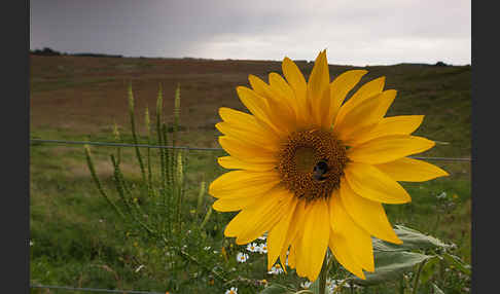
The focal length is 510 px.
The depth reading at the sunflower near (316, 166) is 48.6 centimeters.
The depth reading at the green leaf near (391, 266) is 47.8 centimeters.
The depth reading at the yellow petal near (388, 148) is 40.9 centimeters.
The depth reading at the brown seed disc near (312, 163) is 49.7 centimeters.
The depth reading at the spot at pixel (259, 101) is 47.0 centimeters.
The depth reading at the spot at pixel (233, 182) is 48.0 centimeters.
